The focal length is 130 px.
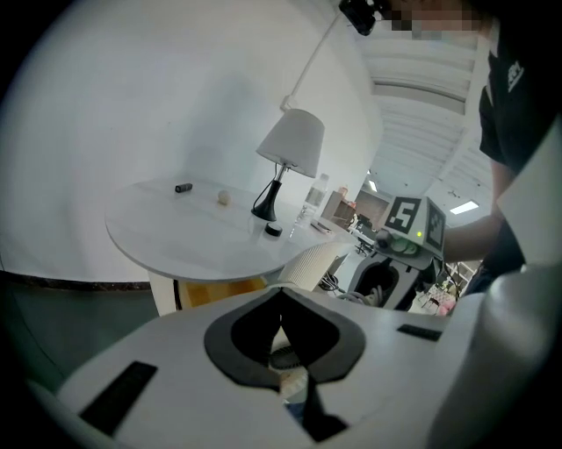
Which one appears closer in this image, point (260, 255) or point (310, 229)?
point (260, 255)

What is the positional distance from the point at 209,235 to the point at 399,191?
621.0 cm

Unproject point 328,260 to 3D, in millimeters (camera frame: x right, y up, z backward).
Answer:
(342, -247, -864)

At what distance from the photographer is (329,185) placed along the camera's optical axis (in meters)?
1.38

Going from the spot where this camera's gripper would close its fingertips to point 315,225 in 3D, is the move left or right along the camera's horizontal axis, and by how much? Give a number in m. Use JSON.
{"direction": "right", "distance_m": 0.175}

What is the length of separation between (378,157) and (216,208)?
419.1cm

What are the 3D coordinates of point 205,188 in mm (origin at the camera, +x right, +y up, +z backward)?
(-303, 147, -498)

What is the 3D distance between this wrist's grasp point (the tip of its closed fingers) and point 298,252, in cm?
22.5

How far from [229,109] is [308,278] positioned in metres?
1.13

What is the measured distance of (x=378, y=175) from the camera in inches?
154.55

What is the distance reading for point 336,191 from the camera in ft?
5.09

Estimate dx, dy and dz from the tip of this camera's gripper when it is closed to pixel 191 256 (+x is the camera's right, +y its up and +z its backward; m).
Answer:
(-0.142, 0.004, -0.069)

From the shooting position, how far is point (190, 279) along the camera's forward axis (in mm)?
145

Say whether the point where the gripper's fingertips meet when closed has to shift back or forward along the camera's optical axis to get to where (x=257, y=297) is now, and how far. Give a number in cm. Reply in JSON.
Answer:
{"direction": "back", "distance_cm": 2.1}

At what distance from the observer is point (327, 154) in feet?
3.64

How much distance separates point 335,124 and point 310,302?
1376 mm

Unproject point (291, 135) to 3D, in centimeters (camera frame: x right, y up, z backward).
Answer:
(3.6, 25.1, -33.0)

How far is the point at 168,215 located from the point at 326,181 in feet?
1.68

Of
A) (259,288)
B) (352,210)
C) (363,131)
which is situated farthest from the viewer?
(352,210)

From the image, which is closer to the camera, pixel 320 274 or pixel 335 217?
pixel 320 274

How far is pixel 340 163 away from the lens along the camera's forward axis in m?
1.31

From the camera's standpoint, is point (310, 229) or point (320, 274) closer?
point (310, 229)

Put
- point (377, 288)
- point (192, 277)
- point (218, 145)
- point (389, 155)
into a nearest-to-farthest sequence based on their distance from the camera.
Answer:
point (192, 277), point (377, 288), point (218, 145), point (389, 155)

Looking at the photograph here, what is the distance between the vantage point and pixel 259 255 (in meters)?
0.26

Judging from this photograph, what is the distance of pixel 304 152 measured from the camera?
0.34 meters

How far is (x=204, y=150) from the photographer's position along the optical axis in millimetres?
529

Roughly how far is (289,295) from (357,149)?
1948 mm
